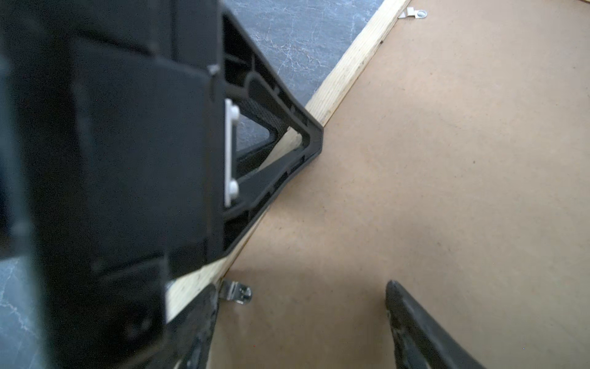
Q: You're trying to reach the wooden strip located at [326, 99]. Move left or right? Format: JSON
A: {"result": "right"}
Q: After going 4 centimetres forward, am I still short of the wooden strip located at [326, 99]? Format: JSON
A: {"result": true}
